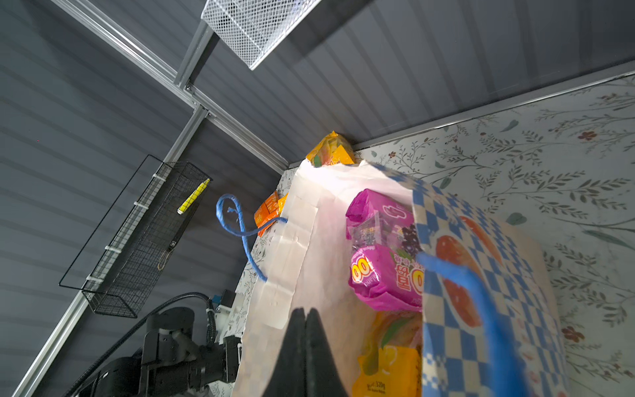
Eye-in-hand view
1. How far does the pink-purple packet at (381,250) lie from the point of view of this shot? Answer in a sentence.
The pink-purple packet at (381,250) lies at roughly 248 mm from the camera.
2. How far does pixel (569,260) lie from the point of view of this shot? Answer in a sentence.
Pixel (569,260) lies at roughly 269 mm from the camera.
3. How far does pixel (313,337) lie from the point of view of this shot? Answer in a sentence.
Pixel (313,337) lies at roughly 74 mm from the camera.
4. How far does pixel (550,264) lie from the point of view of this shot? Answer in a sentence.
Pixel (550,264) lies at roughly 278 mm from the camera.
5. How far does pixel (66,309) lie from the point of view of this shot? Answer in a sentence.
Pixel (66,309) lies at roughly 546 mm from the camera.
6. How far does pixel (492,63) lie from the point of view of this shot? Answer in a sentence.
Pixel (492,63) lies at roughly 391 mm from the camera.
